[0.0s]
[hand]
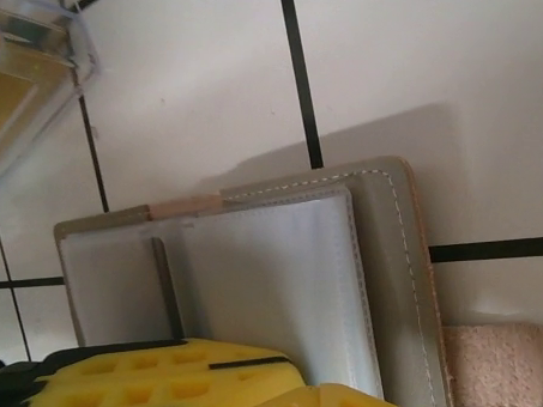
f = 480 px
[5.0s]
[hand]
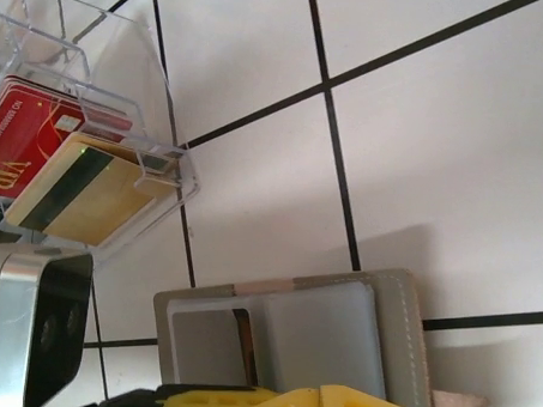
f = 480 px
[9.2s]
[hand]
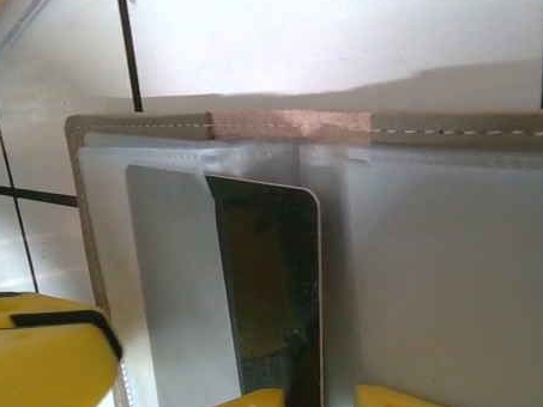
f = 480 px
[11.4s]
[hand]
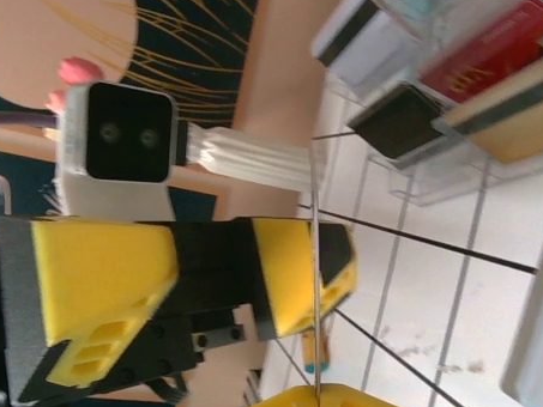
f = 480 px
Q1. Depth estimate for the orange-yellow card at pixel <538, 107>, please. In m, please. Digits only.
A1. 0.238

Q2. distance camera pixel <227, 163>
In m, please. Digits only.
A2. 0.595

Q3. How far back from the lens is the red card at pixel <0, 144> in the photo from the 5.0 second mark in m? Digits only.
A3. 0.235

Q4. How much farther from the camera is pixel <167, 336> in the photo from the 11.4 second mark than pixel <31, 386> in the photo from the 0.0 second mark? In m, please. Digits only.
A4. 0.080

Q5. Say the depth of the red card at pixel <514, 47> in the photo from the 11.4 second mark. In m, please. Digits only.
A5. 0.230

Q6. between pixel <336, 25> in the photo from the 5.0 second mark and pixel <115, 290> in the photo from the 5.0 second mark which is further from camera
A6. pixel <115, 290> in the photo from the 5.0 second mark

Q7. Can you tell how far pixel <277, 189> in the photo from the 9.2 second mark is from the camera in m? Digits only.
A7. 0.081

